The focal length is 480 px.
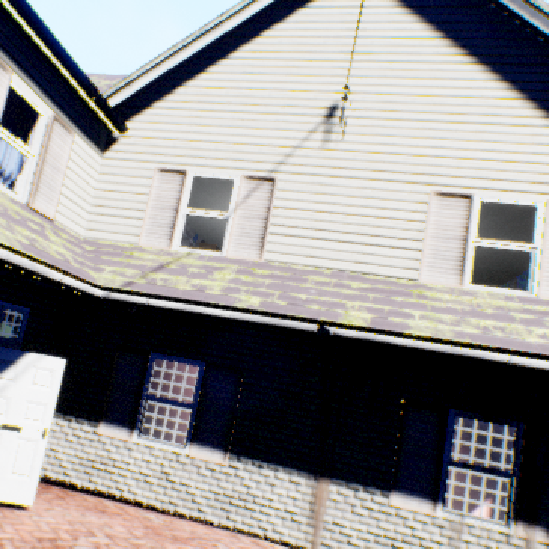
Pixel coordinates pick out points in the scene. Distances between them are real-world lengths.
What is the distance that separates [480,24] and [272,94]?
12.3 feet

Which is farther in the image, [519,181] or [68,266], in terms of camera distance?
[519,181]

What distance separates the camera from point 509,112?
8.74 meters

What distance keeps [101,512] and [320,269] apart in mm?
5397

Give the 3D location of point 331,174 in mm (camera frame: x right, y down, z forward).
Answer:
(943, -1767, 8861)

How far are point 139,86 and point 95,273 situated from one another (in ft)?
12.8

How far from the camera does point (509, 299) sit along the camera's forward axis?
789 cm

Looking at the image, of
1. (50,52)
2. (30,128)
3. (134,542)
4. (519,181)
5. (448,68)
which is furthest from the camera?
(448,68)

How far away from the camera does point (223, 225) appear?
14.7 m

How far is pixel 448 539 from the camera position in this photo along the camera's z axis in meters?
7.35

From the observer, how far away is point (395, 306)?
24.6ft

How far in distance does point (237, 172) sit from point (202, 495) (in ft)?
18.9

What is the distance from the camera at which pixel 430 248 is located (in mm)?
8343

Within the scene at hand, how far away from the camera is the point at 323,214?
28.6ft

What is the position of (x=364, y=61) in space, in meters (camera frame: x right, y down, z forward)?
(1.57, -3.88, 9.28)

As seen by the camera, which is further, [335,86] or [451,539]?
[335,86]

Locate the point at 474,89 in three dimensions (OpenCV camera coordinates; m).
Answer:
(3.35, -3.14, 8.90)

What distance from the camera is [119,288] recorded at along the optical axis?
750 centimetres

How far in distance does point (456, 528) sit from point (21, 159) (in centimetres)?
895

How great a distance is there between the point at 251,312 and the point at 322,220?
94.6 inches

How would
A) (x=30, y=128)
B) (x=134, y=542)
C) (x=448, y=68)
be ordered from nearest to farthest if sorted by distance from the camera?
(x=134, y=542) < (x=30, y=128) < (x=448, y=68)

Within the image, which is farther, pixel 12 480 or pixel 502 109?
pixel 502 109

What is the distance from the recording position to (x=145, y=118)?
9.59m
